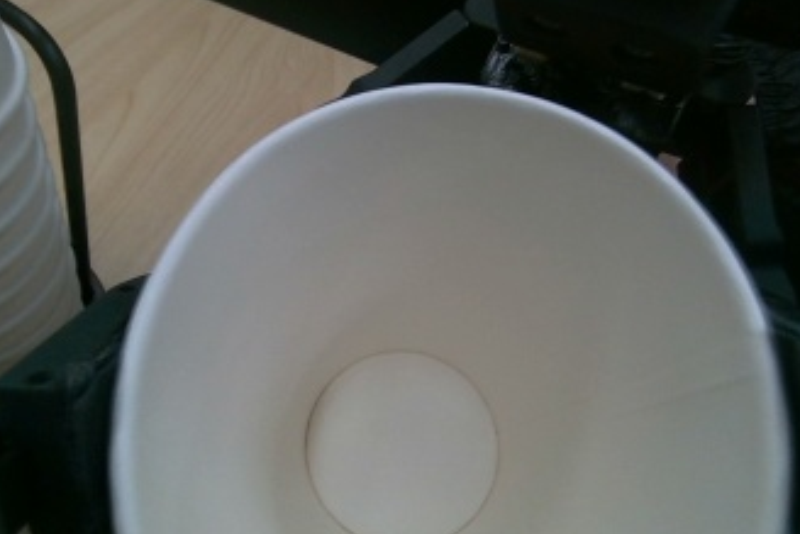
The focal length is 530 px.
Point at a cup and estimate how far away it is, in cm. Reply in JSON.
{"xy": [406, 442], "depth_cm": 13.6}
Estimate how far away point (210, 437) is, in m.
0.085
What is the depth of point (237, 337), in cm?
8.9
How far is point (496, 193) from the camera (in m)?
0.091
